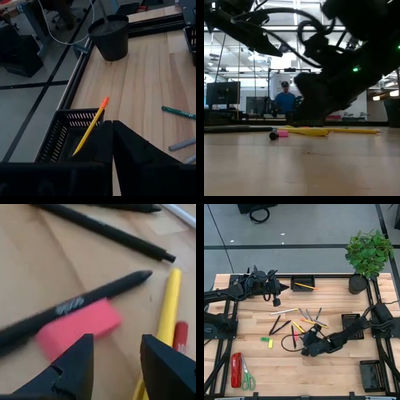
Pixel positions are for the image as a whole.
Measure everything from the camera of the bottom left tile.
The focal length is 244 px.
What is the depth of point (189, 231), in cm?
24.0
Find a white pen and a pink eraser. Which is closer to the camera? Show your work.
White pen: pixel (188, 217), depth ≈ 24.5 cm
Pink eraser: pixel (80, 327), depth ≈ 14.1 cm
Depths: 14.1 < 24.5
Answer: pink eraser
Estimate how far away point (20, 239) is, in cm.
18.8
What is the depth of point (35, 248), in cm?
18.5
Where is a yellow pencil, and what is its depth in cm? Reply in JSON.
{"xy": [167, 308], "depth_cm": 16.3}
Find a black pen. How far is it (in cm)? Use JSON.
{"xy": [46, 318], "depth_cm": 13.9}
